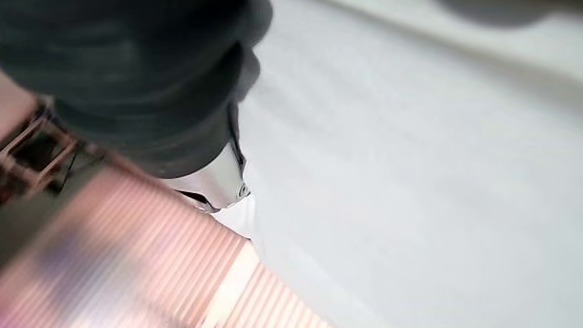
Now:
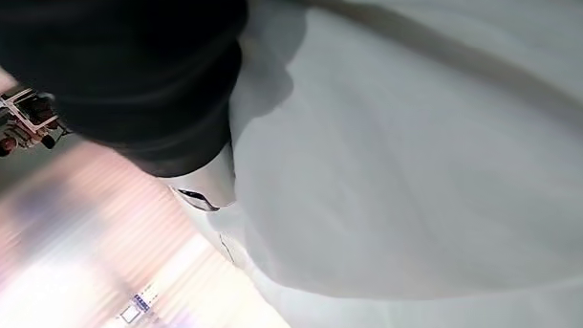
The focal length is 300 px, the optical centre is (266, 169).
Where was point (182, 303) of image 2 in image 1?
out of view
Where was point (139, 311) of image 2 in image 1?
out of view
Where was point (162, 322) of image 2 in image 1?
out of view
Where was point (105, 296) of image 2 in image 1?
out of view
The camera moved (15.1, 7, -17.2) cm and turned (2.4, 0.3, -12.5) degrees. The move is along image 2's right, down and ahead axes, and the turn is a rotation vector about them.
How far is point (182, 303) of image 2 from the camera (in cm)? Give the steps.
Same point in image 1: out of view, so can't triangulate
Depth ≈ 144.5 cm
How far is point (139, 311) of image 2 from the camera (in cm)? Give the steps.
Same point in image 1: out of view, so can't triangulate
Depth ≈ 141.6 cm
